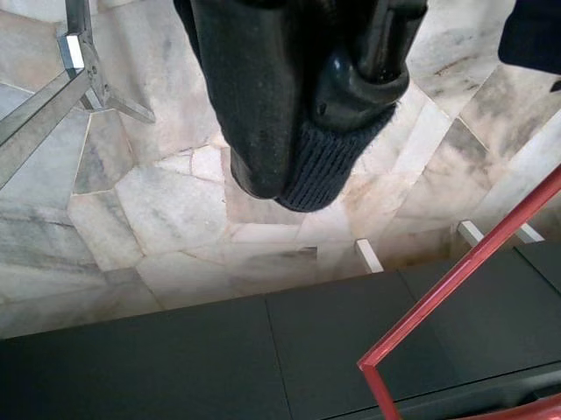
The camera sees the surface at column 422, row 101 at a depth of 76.5 centimetres.
In camera coordinates, the surface at column 126, row 296 has a depth of 89.9 centimetres.
Measured from the camera, the surface at column 446, row 167 is 89.1 centimetres away.
Comparing the surface at column 440, row 24 with the surface at column 322, row 204, the nearer to the camera is the surface at column 322, row 204.
The surface at column 426, row 101 appears at a camera distance of 76.6 centimetres.
In the real scene, the surface at column 446, row 167 and the surface at column 422, row 101 are separated by 21.1 centimetres, point to point.
The depth of the surface at column 265, row 274 is 97.2 centimetres.
